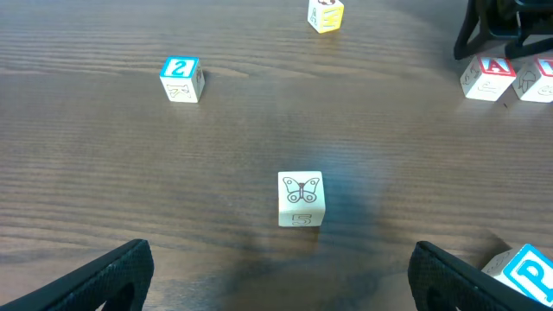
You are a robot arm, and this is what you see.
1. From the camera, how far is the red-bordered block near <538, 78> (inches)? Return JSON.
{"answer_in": 10}
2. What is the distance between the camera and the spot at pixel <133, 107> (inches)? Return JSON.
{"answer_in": 11}
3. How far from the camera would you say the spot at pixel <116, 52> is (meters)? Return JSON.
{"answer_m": 0.32}
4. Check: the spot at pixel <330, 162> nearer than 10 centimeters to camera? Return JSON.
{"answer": false}
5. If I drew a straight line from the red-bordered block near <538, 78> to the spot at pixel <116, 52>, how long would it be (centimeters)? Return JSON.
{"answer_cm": 43}
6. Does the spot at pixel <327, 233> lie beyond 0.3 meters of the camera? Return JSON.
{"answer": false}
